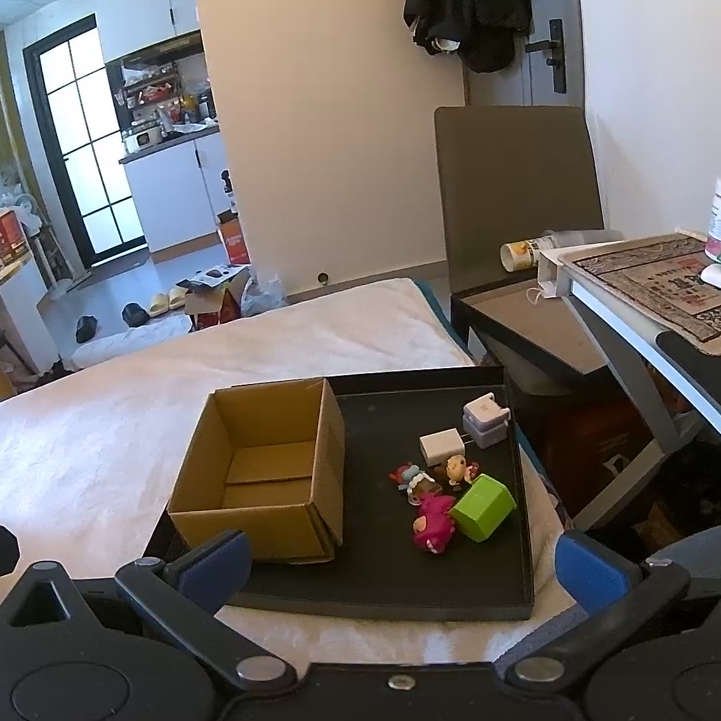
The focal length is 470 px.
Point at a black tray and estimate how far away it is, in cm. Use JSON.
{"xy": [379, 577], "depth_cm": 42.9}
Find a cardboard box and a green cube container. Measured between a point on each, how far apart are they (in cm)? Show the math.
Cardboard box: at (266, 454), depth ~ 55.9 cm
Green cube container: at (489, 502), depth ~ 42.5 cm
Difference across the image ~ 24.7 cm
Depth difference = 55.9 - 42.5 = 13.4 cm
Total distance = sqrt(difference across the image**2 + depth difference**2) = sqrt(24.7**2 + 13.4**2) = 28.1 cm
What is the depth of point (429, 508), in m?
0.454
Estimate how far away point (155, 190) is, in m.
2.262
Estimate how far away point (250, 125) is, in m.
1.315
